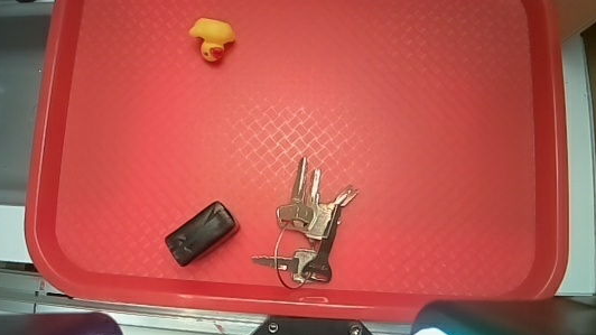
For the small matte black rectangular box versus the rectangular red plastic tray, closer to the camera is the small matte black rectangular box.
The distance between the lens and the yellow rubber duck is 27.7 centimeters.
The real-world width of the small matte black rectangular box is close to 2.3 centimeters.
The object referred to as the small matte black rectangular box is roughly 4.7 centimeters long.
